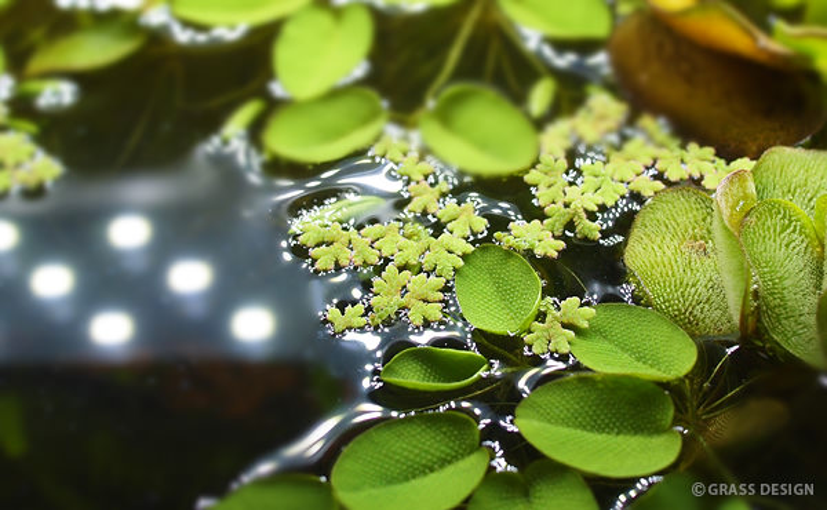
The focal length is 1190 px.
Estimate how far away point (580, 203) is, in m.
0.130
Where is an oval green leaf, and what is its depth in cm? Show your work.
Position in the image: (786, 274)
Edge pixels: (771, 199), (804, 360)
Apparent size = sqrt((804 - 771)**2 + (360 - 199)**2) = 164 px
Actual size ~ 1.6 cm
Depth = focal length * actual size / apparent size = 1190 * 1.6 / 164 = 11.6 cm
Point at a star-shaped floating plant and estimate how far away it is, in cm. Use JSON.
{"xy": [531, 239], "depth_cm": 12.7}
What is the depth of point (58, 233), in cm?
13.4
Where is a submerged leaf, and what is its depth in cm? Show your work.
Position in the image: (714, 90)
Edge pixels: (609, 48), (813, 131)
Apparent size = sqrt((813 - 609)**2 + (131 - 48)**2) = 220 px
Actual size ~ 2.6 cm
Depth = focal length * actual size / apparent size = 1190 * 2.6 / 220 = 14.1 cm
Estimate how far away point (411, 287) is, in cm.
12.3
